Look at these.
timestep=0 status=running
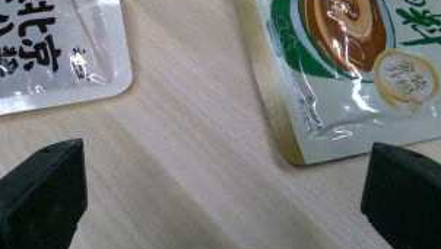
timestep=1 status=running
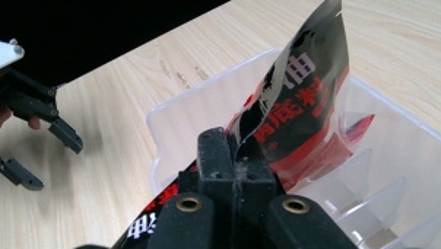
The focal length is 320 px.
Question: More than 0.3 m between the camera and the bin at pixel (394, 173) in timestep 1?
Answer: no

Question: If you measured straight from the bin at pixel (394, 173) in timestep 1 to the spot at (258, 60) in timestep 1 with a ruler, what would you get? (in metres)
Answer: 0.117 m

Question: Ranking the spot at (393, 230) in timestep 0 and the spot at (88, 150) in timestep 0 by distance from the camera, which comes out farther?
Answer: the spot at (88, 150) in timestep 0

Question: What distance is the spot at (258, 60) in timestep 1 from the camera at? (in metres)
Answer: 0.240 m

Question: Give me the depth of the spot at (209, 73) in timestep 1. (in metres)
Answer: 0.389 m

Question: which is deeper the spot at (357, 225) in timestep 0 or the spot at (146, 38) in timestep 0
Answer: the spot at (146, 38) in timestep 0

